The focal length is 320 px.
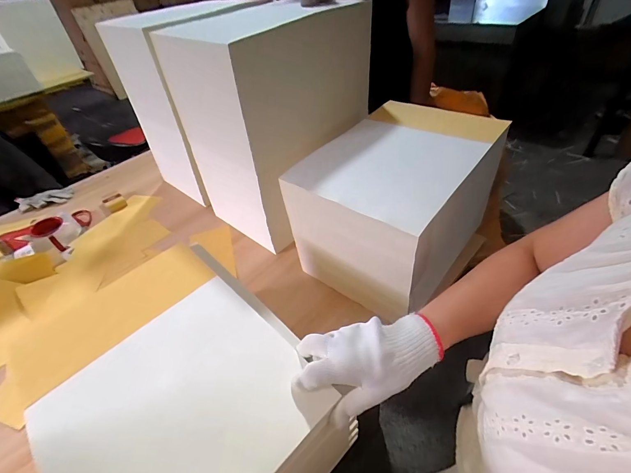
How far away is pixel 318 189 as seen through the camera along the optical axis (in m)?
0.524

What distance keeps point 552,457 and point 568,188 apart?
2.138 meters

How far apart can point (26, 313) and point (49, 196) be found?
545mm

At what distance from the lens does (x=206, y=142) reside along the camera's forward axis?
0.763 m

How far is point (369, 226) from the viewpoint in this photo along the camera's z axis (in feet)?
1.580

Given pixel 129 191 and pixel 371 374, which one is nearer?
pixel 371 374

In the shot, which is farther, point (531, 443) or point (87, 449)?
point (87, 449)

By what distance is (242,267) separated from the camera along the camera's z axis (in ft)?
2.366

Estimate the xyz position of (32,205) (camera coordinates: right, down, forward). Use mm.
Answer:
(-956, -103, 1070)

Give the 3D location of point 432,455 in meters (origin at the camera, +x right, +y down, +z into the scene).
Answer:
(0.435, 0.817, 1.180)

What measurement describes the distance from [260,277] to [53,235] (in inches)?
24.95

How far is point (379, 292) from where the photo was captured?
1.901 ft

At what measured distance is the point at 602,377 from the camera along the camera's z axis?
0.651ft

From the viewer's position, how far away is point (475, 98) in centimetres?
125.7

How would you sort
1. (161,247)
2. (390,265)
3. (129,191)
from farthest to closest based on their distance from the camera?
(129,191) → (161,247) → (390,265)

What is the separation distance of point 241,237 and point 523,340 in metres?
0.686

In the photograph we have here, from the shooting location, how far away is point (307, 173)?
546 millimetres

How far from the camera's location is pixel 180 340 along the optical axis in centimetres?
39.9

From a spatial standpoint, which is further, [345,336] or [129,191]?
[129,191]

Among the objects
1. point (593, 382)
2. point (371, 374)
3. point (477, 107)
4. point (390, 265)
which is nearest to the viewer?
point (593, 382)

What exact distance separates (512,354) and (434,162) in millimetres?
361

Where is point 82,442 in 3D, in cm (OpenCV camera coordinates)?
(-24.7, 21.8, 33.5)

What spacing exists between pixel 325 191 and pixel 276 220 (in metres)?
0.251
